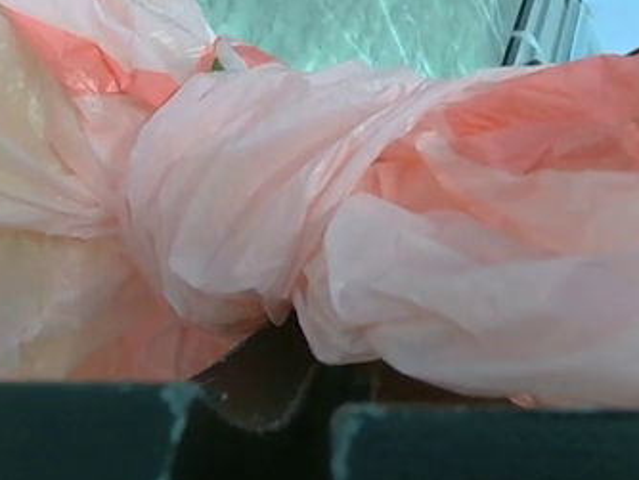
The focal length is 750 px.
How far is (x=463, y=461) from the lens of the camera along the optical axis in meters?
0.032

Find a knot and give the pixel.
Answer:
(236, 217)

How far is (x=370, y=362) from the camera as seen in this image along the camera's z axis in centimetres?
8.9

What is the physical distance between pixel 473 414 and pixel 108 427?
0.64 inches

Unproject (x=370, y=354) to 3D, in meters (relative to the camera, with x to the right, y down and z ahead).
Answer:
(0.006, 0.013, 0.090)

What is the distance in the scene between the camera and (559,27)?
663mm

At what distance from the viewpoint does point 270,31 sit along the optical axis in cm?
35.9

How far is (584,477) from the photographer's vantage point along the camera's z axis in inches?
1.24

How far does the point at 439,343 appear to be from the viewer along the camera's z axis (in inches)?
3.11

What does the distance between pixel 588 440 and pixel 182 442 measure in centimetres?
1.9

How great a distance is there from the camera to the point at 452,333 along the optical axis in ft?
0.258

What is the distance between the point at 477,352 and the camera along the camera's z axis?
3.03 inches

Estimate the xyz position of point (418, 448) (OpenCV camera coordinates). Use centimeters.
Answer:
(0.4, 0.9, 3.3)
